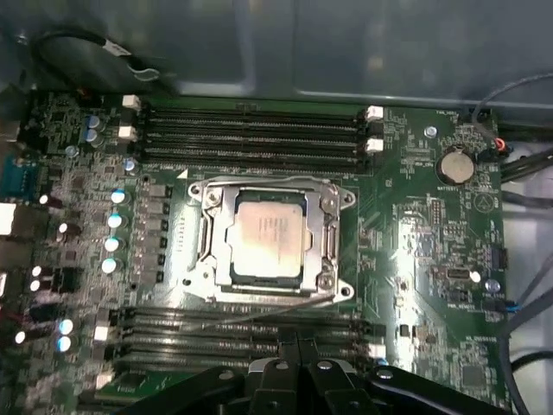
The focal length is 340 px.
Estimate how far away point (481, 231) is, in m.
0.208
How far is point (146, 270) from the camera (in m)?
0.201
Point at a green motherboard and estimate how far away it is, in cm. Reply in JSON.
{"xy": [416, 283], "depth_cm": 20.3}
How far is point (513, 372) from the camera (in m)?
0.198
